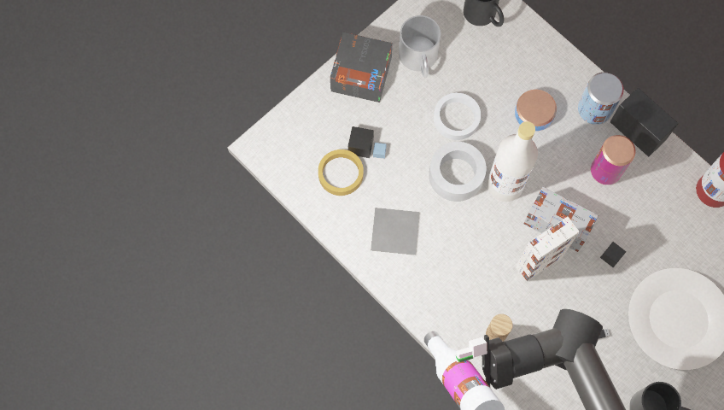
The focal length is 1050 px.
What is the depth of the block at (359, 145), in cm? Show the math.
Physical size ≈ 5.9 cm
Edge pixels: (357, 156), (363, 128)
Size in the image = sqrt((363 - 357)^2 + (156 - 128)^2) = 29 px
Distance from the camera = focal length * physical size / size in the image = 1050 * 5.9 / 29 = 213.6 cm
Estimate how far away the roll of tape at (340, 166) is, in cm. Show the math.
Physical size ≈ 9.9 cm
Edge pixels: (340, 149), (340, 195)
Size in the image = 195 - 149 = 46 px
Distance from the camera = focal length * physical size / size in the image = 1050 * 9.9 / 46 = 226.0 cm
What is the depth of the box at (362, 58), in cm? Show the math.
Physical size ≈ 12.6 cm
Edge pixels: (353, 96), (368, 38)
Size in the image = sqrt((368 - 353)^2 + (96 - 38)^2) = 60 px
Distance from the camera = focal length * physical size / size in the image = 1050 * 12.6 / 60 = 220.5 cm
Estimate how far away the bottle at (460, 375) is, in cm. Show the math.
Physical size ≈ 5.8 cm
Edge pixels: (445, 387), (473, 366)
Size in the image = sqrt((473 - 445)^2 + (387 - 366)^2) = 35 px
Distance from the camera = focal length * physical size / size in the image = 1050 * 5.8 / 35 = 174.0 cm
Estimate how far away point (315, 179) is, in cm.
218.8
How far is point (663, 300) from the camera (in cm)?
210.3
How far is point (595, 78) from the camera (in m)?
2.142
